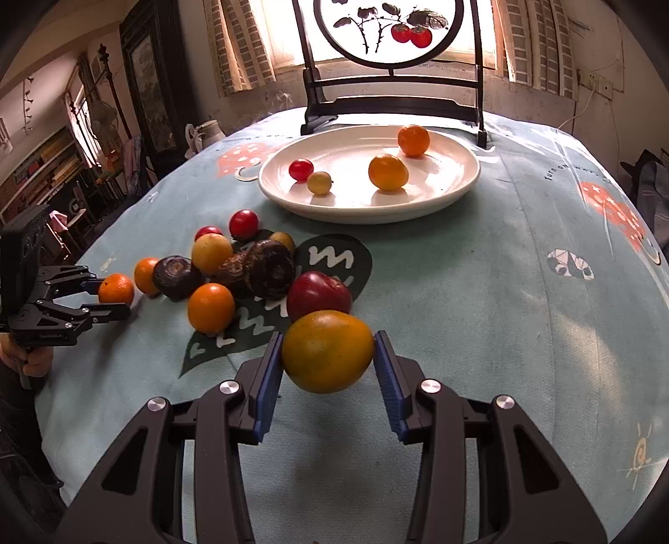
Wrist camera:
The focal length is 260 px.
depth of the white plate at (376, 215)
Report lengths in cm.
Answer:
From the lens, the white plate at (376, 215) is about 19.0 centimetres away.
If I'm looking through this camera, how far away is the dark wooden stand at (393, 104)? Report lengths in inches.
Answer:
The dark wooden stand at (393, 104) is at a depth of 16.6 inches.
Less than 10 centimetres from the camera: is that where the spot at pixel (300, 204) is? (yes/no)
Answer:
No
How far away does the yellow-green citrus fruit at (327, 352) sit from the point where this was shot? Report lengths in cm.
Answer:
From the lens, the yellow-green citrus fruit at (327, 352) is about 9.6 centimetres away.
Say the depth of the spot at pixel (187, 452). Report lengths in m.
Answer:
Seen from the camera, the spot at pixel (187, 452) lies at a depth of 0.112 metres.
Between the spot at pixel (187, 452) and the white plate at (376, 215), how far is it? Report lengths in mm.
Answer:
The direct distance between the white plate at (376, 215) and the spot at pixel (187, 452) works out to 213 millimetres.
